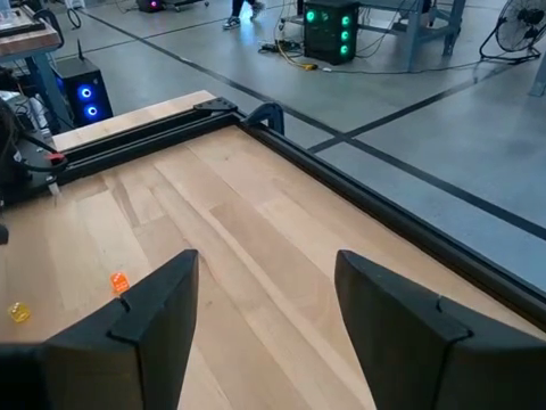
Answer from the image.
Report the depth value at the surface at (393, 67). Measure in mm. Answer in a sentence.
The surface at (393, 67) sits 3215 millimeters from the camera.
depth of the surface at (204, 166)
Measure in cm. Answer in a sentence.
The estimated depth of the surface at (204, 166) from the camera is 54.2 centimeters.
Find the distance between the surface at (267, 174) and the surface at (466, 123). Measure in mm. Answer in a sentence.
The distance from the surface at (267, 174) to the surface at (466, 123) is 2272 millimeters.
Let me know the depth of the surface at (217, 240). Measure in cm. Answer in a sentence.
Looking through the camera, the surface at (217, 240) is about 41.6 centimeters away.
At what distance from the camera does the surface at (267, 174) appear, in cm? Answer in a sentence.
The camera is separated from the surface at (267, 174) by 51.7 centimeters.
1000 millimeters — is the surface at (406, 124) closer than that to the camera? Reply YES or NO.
NO
